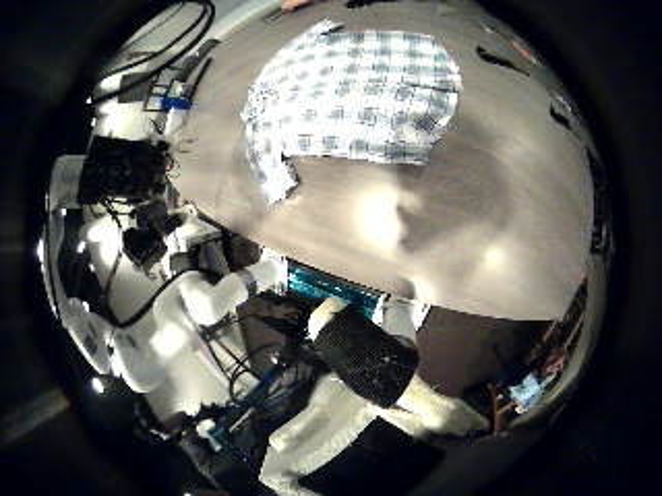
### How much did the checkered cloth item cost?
The photo can't show what the checkered cloth item cost.

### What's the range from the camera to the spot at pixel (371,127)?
Approximately 230 mm.

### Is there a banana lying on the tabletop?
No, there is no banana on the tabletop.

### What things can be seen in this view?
In view are a tabletop, a piece of checkered fabric, white robotic parts, black cables and a shiny teal strip.

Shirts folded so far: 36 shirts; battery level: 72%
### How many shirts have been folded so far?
So far, 36 shirts have been folded.

